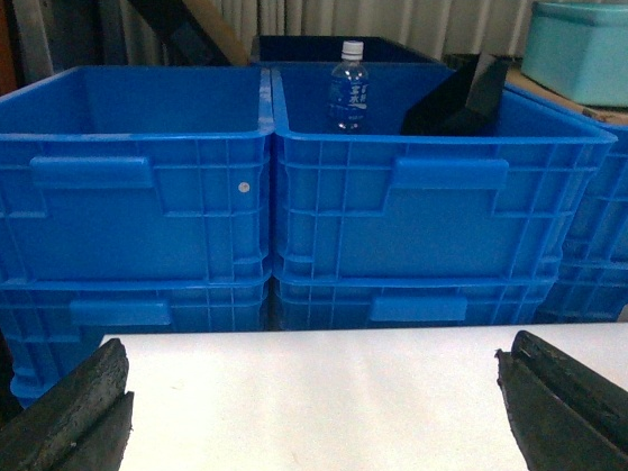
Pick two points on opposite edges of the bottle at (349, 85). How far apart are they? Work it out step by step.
Physical size ≈ 5.4 cm
Edge pixels: (330, 84), (366, 87)
Apparent size = sqrt((366 - 330)^2 + (87 - 84)^2) = 36 px
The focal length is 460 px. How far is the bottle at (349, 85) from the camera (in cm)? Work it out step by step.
Depth = focal length * physical size / apparent size = 460 * 5.4 / 36 = 69.0 cm
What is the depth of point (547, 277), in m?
0.488
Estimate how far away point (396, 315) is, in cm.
48.9
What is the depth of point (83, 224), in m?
0.426
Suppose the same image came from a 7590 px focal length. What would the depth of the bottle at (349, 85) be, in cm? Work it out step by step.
Depth = focal length * physical size / apparent size = 7590 * 5.4 / 36 = 1138.5 cm
